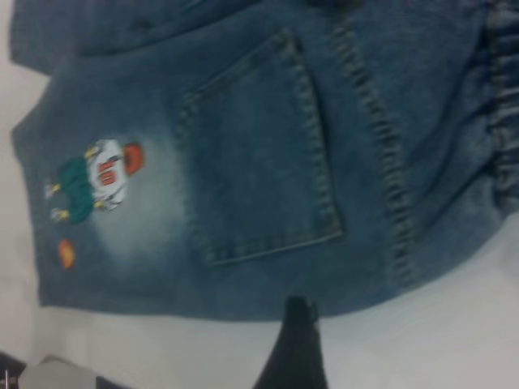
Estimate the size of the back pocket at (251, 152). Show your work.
Real size ≈ 12.3 cm
Opposite edges: (234, 64), (272, 252)
Apparent size = √((272 - 234)² + (252 - 64)²) = 192 px
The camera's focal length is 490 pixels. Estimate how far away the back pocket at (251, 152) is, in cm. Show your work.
Depth = focal length · real size / apparent size = 490 · 12.3 / 192 = 31.4 cm
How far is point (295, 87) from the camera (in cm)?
28.7
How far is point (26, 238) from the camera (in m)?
0.58
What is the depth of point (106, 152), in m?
0.44
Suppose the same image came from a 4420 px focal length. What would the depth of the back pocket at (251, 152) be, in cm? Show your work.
Depth = focal length · real size / apparent size = 4420 · 12.3 / 192 = 283.2 cm
